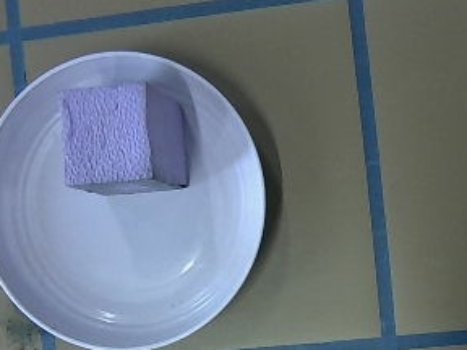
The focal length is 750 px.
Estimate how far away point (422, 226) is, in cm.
49.9
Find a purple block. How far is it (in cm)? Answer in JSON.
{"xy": [125, 128], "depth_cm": 45.2}
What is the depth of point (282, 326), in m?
0.512
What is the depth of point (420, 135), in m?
0.497
